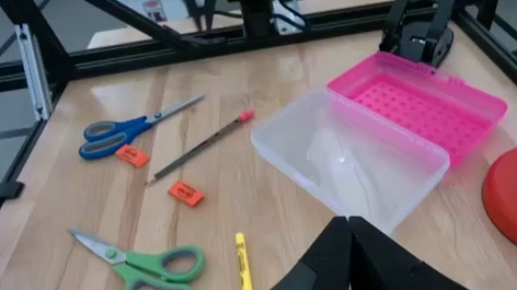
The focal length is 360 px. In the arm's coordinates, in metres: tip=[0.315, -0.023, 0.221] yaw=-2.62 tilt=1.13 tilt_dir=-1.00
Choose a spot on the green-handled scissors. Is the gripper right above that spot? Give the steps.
Green-handled scissors: at (140, 267)
Where the gripper would land: below the image
Error right in the image ≈ -0.209 m
Error up in the image ≈ 0.112 m
Image right, in the arm's axes = (cos(yaw), sin(yaw)) = (cos(-2.62), sin(-2.62)) = (-0.867, -0.498)
Image up, in the arm's axes = (-sin(yaw), cos(yaw)) = (0.498, -0.867)
Move = error right * image right + error up * image up = -0.209 * (-0.867, -0.498) + 0.112 * (0.498, -0.867) = (0.237, 0.007) m
Goal = tip + move = (0.315, -0.023) + (0.237, 0.007) = (0.552, -0.016) m
Distance to move = sqrt(0.237^2 + 0.007^2) = 0.237 m
Lined up (within 0.02 m)? 0.237 >= 0.02, so no
